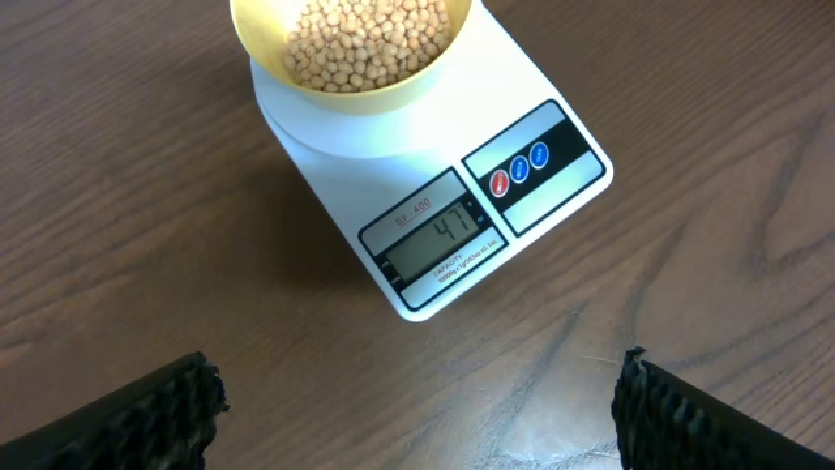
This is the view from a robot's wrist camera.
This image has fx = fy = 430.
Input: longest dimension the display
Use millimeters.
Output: 51 mm
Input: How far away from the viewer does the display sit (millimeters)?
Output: 241 mm
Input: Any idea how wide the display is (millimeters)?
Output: 19 mm
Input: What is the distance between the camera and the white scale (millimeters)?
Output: 243 mm
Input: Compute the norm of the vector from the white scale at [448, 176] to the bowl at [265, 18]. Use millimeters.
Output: 125 mm
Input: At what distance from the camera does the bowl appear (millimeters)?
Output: 213 mm
